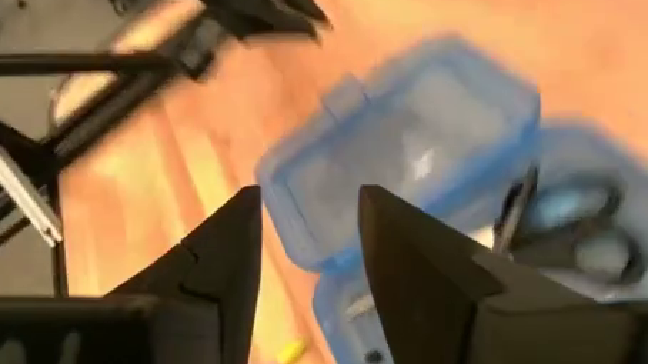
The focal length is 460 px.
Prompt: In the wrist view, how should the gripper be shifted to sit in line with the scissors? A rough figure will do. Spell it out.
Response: right: seventeen centimetres, then down: eleven centimetres

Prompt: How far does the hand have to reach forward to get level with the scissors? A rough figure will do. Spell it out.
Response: fourteen centimetres

